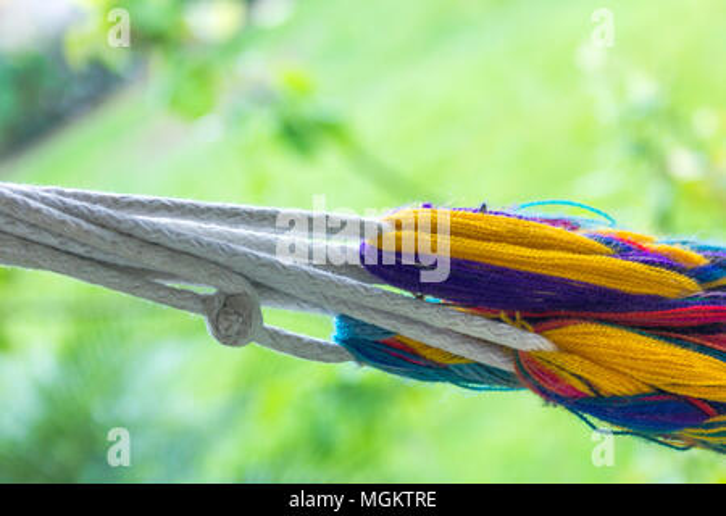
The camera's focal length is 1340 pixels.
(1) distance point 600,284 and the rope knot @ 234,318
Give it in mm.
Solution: Measured in 3D, the distance from point 600,284 to the rope knot @ 234,318 is 109mm.
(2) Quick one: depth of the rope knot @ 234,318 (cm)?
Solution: The distance from the camera to the rope knot @ 234,318 is 39.8cm.
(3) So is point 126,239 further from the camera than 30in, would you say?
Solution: no
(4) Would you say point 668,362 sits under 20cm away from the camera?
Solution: no
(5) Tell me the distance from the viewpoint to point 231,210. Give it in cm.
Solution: In camera coordinates, point 231,210 has a depth of 40.1cm.
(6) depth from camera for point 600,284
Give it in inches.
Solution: The camera sees point 600,284 at a depth of 15.6in.
